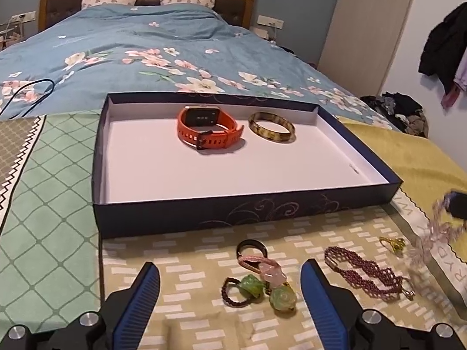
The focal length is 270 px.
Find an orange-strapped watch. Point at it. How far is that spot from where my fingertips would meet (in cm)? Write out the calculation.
Where the fingertips would meet: at (229, 266), depth ≈ 13.1 cm
Orange-strapped watch: at (194, 117), depth ≈ 29.5 cm
Ahead = object depth − fingertip depth = 29.5 − 13.1 = 16.4 cm
Right of the fingertips ≈ -4.0 cm
Down from the fingertips ≈ -12.5 cm
Total distance = √(ahead² + right² + down²) = √(16.4² + (-4.0)² + (-12.5)²) = 21.0 cm
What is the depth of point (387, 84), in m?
1.710
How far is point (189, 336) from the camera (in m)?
0.131
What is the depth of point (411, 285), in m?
0.185
